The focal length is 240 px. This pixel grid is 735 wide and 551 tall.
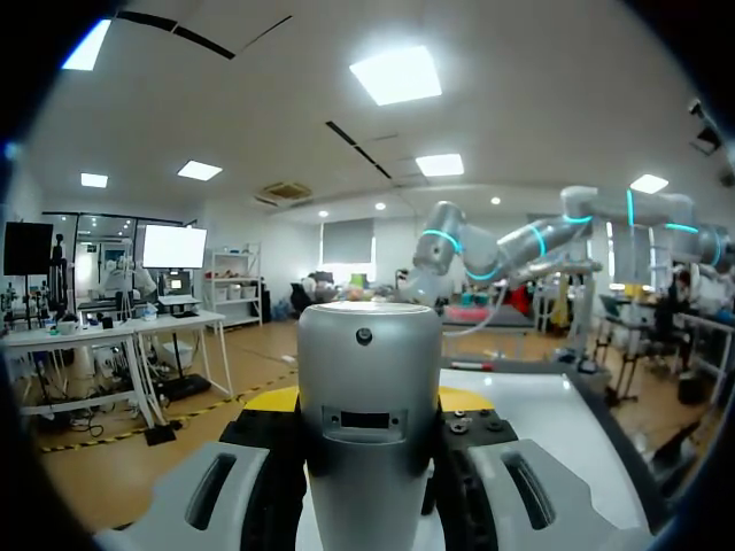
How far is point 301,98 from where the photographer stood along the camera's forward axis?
5.371ft

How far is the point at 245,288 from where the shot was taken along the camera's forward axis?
4.409 metres

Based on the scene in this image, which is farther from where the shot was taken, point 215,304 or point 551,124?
point 215,304

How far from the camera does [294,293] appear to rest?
17.512 feet

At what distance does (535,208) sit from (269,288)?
19.475 ft

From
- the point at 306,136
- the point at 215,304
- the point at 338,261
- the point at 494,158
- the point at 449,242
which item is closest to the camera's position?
the point at 449,242

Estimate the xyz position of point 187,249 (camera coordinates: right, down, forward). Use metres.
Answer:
(-1.611, -0.299, 1.648)

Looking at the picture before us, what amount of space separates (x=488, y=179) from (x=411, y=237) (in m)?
2.149

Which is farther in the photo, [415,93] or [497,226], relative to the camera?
[497,226]

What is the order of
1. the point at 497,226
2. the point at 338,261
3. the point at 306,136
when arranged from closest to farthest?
1. the point at 306,136
2. the point at 497,226
3. the point at 338,261

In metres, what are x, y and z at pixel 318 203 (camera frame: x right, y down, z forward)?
(-1.099, -1.614, 4.619)

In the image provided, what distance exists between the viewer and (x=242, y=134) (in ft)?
6.781

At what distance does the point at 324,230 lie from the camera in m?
5.702

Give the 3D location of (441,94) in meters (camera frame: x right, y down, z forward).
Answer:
(0.598, -1.666, 1.597)

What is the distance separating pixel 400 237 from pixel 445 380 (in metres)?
4.713

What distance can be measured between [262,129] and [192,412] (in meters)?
2.787

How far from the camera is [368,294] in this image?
257.7 centimetres

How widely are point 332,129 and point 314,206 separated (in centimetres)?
266.4

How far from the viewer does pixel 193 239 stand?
168.3cm

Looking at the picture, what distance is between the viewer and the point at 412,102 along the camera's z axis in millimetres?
1764

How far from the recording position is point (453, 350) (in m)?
1.988

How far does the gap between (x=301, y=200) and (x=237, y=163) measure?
6.407 ft
